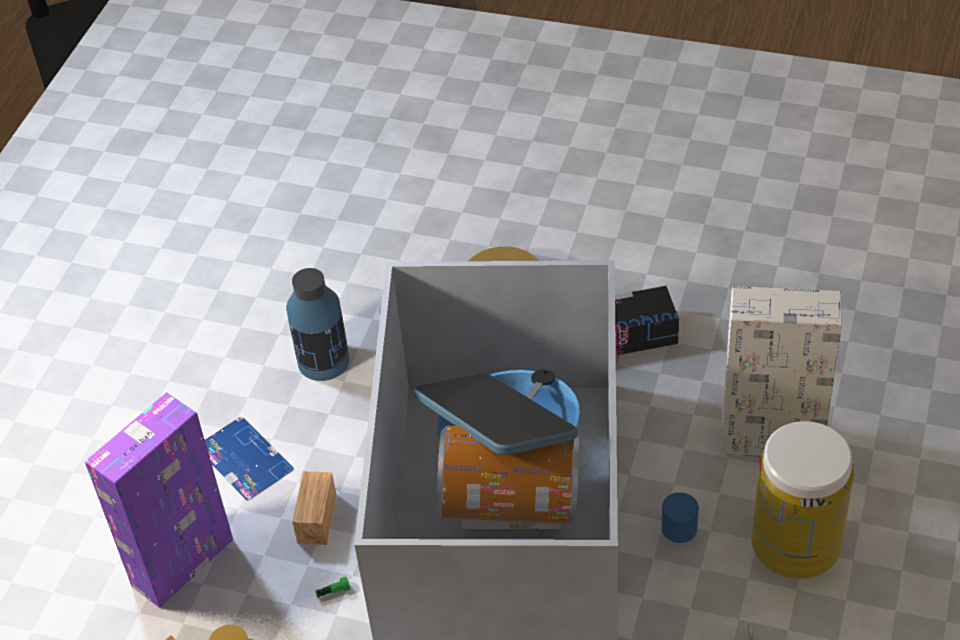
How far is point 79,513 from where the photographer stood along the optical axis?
1538 mm

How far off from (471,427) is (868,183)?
2.080 feet

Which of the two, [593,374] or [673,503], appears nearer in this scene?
[673,503]

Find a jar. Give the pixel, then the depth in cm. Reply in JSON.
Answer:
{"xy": [802, 499], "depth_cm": 136.4}

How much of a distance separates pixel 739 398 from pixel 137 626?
556 millimetres

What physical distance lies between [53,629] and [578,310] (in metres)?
0.535

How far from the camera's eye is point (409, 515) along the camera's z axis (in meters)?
1.512

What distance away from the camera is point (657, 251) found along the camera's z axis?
5.638 ft

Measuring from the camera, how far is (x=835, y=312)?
4.607ft

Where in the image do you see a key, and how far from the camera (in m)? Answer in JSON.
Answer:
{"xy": [541, 380], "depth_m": 1.467}

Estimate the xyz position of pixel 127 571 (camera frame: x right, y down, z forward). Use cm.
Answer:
(-30.3, 21.6, 145.9)

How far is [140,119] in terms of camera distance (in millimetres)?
1904

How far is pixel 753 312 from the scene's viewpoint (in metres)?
1.409

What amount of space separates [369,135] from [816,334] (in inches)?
25.37

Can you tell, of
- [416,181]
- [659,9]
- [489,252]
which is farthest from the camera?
[659,9]

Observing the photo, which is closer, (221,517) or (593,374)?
(221,517)

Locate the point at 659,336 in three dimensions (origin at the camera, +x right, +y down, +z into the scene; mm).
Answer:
(171, 16, 1619)

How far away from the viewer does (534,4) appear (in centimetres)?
342.3

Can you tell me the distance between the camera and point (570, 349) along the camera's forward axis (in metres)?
1.559
